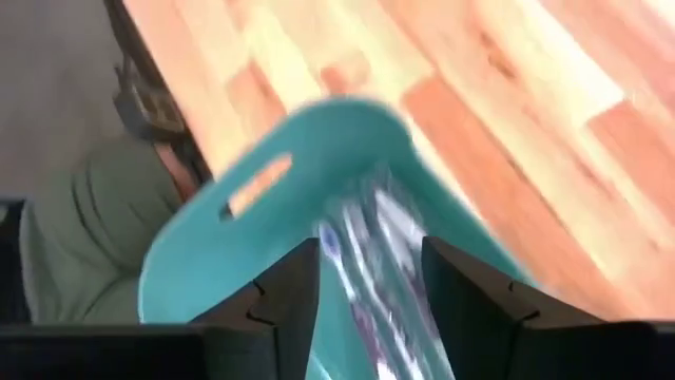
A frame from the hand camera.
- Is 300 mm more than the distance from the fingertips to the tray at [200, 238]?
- yes
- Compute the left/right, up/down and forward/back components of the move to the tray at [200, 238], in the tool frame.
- 101 mm to the left; 48 mm down; 94 mm forward
